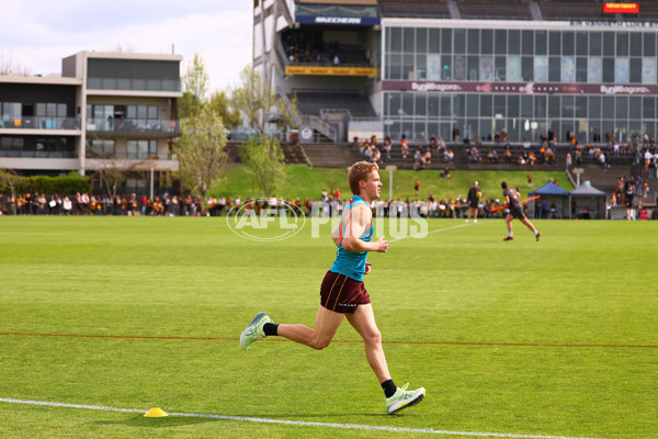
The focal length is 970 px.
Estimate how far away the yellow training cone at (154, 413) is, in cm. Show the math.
Edge pixels: (144, 414), (168, 414)
Physical size: about 18.9 cm
Apparent size = 168 - 144 = 24 px
Depth = focal length * physical size / apparent size = 970 * 18.9 / 24 = 763.9 cm
